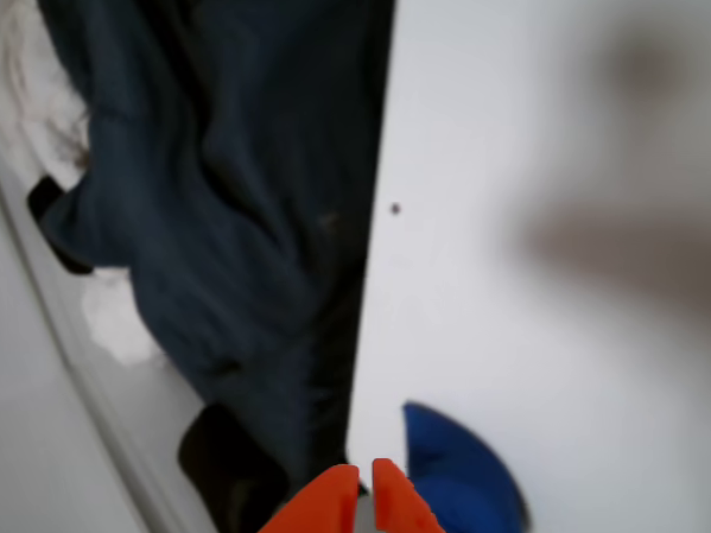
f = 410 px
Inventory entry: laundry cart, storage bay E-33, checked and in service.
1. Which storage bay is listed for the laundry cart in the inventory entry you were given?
The laundry cart is listed in storage bay E-33.
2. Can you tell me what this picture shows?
It shows a blurry close view of dark crumpled fabric beside a white surface, with a rounded blue object and orange-red gripper tips near the bottom.
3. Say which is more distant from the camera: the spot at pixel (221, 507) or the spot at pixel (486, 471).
spot at pixel (221, 507)
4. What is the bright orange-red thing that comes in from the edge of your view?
It looks like the pair of fingers on my gripper.
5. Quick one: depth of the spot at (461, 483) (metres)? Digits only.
0.278
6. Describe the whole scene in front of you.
A dark, bluish-grey piece of fabric lies crumpled next to a plain white surface, with some whitish material and black shapes around it. A rounded blue object sits near my orange-red gripper tips at the bottom. The picture is blurry, and soft brownish smudges show over the white area on the right.
